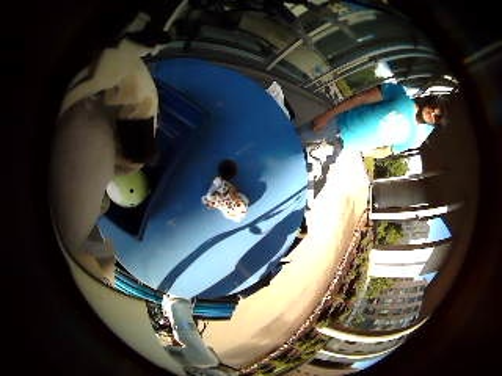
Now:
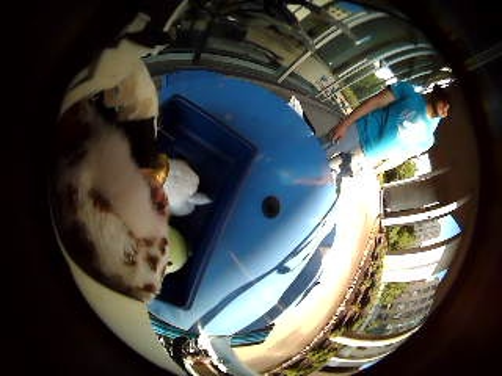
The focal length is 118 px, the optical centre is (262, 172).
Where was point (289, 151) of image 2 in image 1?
[253, 124]
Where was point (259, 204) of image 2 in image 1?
[215, 165]
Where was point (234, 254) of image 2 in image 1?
[190, 206]
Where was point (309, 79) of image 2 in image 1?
[302, 68]
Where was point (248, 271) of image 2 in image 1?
[203, 226]
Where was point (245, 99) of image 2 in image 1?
[216, 80]
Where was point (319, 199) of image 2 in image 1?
[285, 172]
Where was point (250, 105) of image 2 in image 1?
[219, 85]
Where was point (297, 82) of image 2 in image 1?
[288, 71]
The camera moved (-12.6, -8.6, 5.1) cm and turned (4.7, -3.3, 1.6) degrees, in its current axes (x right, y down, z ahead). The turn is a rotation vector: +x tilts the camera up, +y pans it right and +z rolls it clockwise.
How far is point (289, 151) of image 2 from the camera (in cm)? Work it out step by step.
In image 1: (253, 124)
Lens distortion: small
Corrected for the turn = (253, 124) rotated by (-4.7, 3.3, -1.6) degrees = (259, 135)
Disparity in x = 259 − 289 = -30 px
Pixels from centre = 259 − 262 = -3 px
Depth = (focal length × move right − pixels from centre × move ahead) / disparity = (118 × (-12.6) − (-3) × 5.1) / (-30) = (-1486.8 − (-15.3)) / (-30) = -1471.5 / (-30) = 49.0 cm
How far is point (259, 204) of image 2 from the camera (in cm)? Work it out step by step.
In image 1: (215, 165)
Lens distortion: small
Corrected for the turn = (215, 165) rotated by (-4.7, 3.3, -1.6) degrees = (223, 176)
Disparity in x = 223 − 259 = -36 px
Pixels from centre = 223 − 262 = -39 px
Depth = (focal length × move right − pixels from centre × move ahead) / disparity = (118 × (-12.6) − (-39) × 5.1) / (-36) = (-1486.8 − (-198.9)) / (-36) = -1287.9 / (-36) = 35.8 cm
